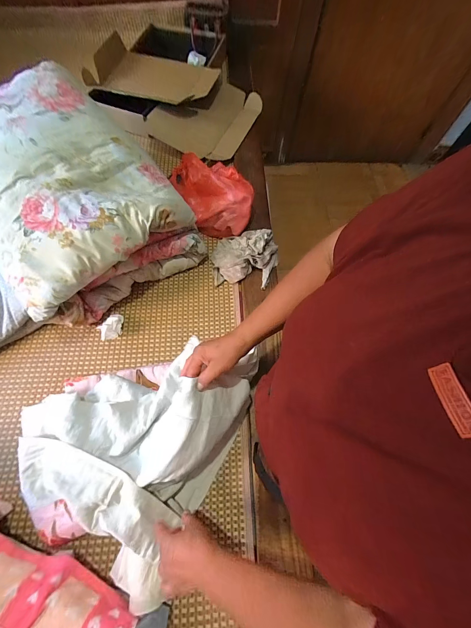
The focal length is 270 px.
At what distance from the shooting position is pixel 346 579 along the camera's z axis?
20.3 cm

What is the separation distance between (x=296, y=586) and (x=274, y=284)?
60.6 centimetres

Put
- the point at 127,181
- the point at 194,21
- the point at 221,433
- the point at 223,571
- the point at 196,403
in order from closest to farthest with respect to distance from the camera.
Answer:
the point at 223,571 → the point at 196,403 → the point at 221,433 → the point at 127,181 → the point at 194,21

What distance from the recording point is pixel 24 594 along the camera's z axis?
426 millimetres

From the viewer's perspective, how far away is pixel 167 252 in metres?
0.708

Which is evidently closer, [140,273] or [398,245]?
[398,245]

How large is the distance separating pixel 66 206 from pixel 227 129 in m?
0.887

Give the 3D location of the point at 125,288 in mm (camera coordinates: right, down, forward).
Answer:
(-289, -66, 700)

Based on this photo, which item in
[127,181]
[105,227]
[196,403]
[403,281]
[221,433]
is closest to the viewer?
[403,281]

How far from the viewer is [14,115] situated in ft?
1.935

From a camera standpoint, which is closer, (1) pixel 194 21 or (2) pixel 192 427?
(2) pixel 192 427

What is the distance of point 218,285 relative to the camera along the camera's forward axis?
75.8 cm

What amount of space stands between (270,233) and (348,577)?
2.340 ft

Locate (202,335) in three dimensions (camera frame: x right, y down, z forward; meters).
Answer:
(-0.088, 0.058, 0.707)

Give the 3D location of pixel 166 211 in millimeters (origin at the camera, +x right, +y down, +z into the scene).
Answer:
(-159, -237, 613)

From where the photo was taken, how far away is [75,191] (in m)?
0.567

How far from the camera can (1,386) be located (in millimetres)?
641

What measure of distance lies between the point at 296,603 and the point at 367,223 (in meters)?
0.394

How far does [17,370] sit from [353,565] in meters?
0.778

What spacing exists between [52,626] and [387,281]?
2.169 feet

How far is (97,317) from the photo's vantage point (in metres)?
0.694

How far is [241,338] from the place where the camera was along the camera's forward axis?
43.2cm

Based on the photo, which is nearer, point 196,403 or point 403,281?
point 403,281
